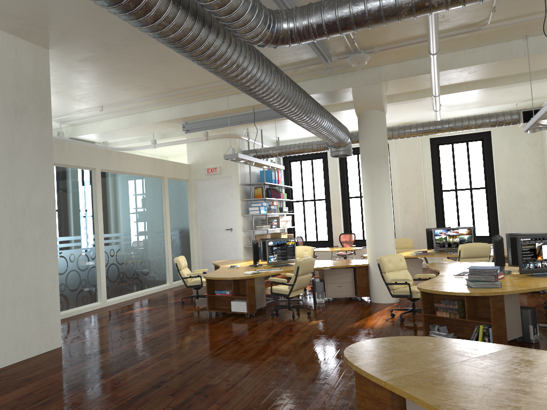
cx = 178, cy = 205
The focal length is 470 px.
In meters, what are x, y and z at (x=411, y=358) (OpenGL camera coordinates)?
(1.52, -1.00, -3.09)

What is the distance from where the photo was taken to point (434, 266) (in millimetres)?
8242

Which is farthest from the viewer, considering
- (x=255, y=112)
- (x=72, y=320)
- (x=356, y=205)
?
(x=356, y=205)

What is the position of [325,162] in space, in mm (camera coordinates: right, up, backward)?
(5020, 1453, -16209)

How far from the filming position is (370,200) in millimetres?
9139

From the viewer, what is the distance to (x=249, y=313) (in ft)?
27.0

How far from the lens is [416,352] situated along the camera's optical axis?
3.22 m

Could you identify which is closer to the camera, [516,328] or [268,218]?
[516,328]

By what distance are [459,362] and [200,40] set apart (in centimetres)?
328

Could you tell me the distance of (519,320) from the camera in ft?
19.4

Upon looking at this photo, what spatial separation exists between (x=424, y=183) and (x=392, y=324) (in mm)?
8840

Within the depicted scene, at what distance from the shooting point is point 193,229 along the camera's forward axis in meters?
14.2

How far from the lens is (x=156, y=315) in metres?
9.02

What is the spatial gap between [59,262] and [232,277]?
3470 millimetres

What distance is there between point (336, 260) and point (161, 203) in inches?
191

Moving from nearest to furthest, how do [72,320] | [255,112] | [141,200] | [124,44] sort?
1. [124,44]
2. [72,320]
3. [255,112]
4. [141,200]

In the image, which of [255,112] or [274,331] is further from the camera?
[255,112]

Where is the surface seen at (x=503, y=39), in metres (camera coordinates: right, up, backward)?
(5.31, 2.71, -7.74)

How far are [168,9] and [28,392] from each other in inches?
160

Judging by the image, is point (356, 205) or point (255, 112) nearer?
point (255, 112)

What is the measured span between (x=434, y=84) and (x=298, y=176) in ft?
44.1

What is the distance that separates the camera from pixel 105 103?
10.4m

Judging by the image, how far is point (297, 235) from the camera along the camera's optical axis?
22014mm
